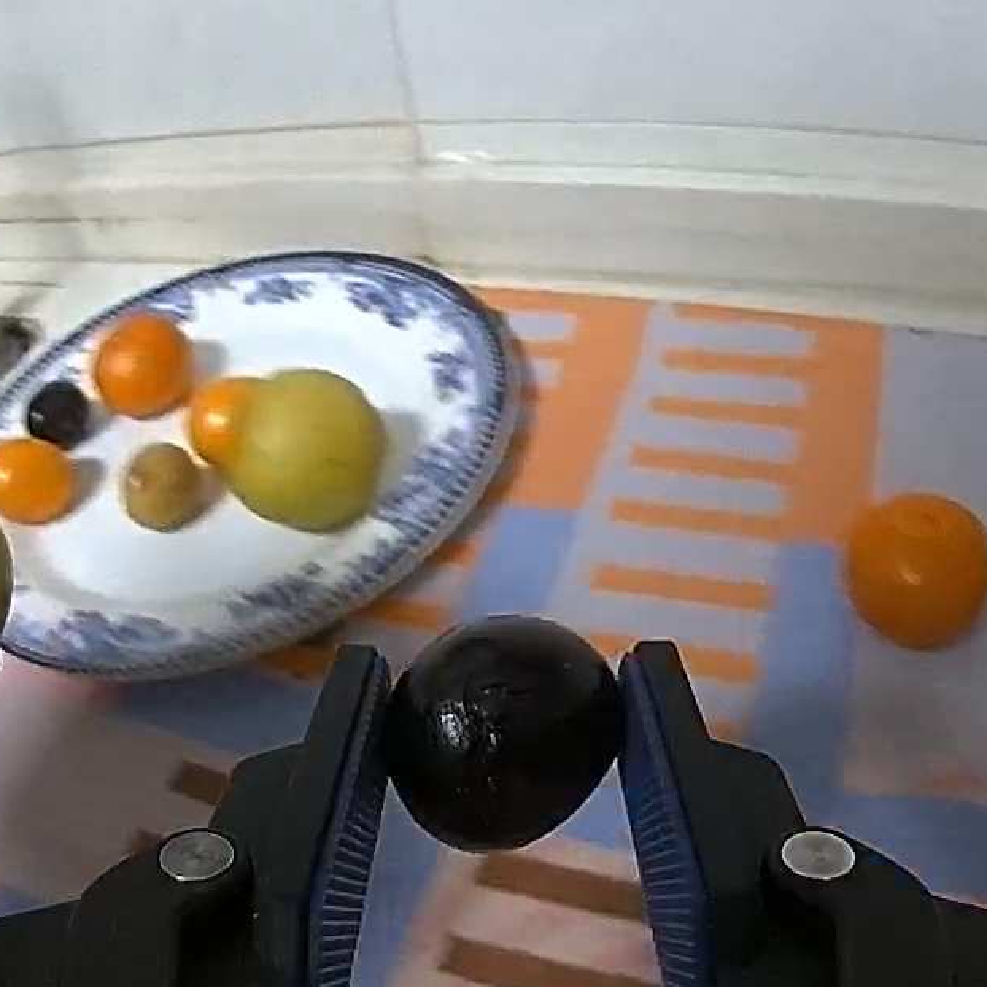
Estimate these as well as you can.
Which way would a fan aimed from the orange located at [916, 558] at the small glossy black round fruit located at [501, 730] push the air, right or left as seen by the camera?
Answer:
left
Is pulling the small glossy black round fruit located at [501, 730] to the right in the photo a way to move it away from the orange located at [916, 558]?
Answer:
no
